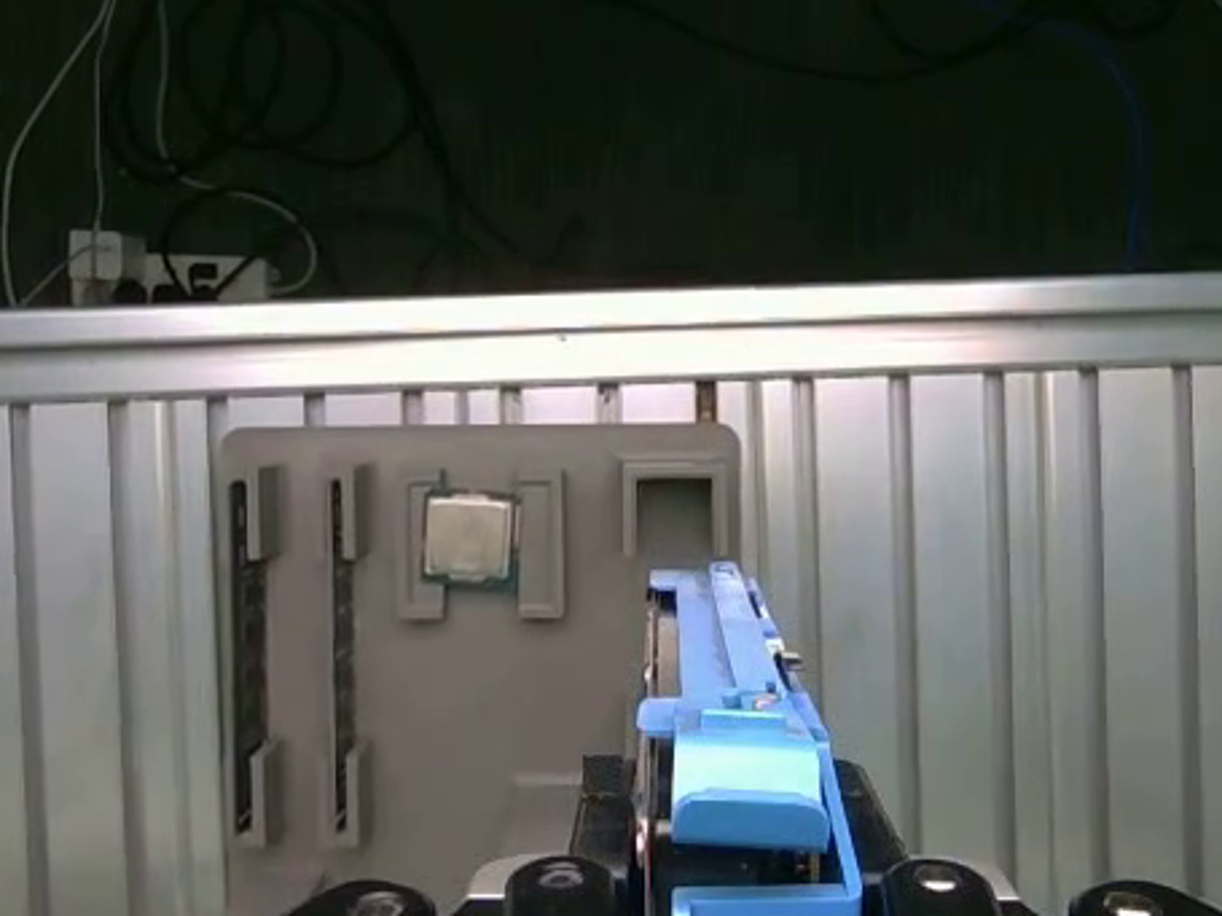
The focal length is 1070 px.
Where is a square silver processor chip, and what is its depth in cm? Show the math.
Pixel: (468, 527)
Edge pixels: (426, 535), (514, 542)
Size in the image = sqrt((514 - 426)^2 + (542 - 535)^2) = 88 px
True size ≈ 3.4 cm
Distance = focal length * true size / size in the image = 1070 * 3.4 / 88 = 41.3 cm
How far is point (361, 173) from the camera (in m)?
1.26
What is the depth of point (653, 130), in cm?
126.5
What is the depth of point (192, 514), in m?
0.43
